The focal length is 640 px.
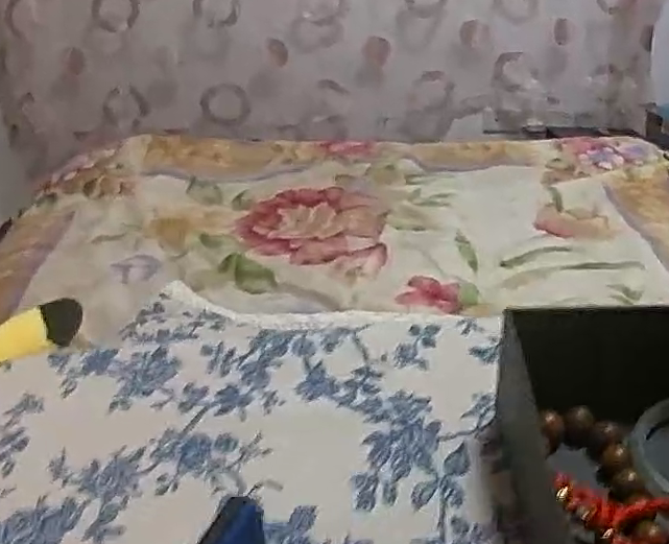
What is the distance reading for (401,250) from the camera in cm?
98.9

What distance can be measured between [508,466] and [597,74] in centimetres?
203.8

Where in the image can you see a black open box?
[543, 540]

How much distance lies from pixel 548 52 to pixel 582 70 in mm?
135

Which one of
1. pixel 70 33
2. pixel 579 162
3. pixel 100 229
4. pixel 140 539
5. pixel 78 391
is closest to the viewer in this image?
pixel 140 539

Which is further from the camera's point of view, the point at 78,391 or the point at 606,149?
the point at 606,149

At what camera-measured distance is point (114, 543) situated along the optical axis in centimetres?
22.7

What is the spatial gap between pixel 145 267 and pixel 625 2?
1740 millimetres

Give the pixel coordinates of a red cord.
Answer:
(610, 520)

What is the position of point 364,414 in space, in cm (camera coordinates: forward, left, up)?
(28.1, -1.3, -6.3)

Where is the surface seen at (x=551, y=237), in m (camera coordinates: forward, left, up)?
(1.008, -0.352, 0.059)

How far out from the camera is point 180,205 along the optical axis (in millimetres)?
1158

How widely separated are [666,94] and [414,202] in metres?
1.472

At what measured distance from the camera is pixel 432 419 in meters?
0.275

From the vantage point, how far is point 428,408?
281 millimetres

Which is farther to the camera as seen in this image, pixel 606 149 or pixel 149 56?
pixel 149 56

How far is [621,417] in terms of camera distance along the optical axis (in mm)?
258

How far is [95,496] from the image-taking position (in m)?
0.249

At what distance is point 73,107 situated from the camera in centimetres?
196.3
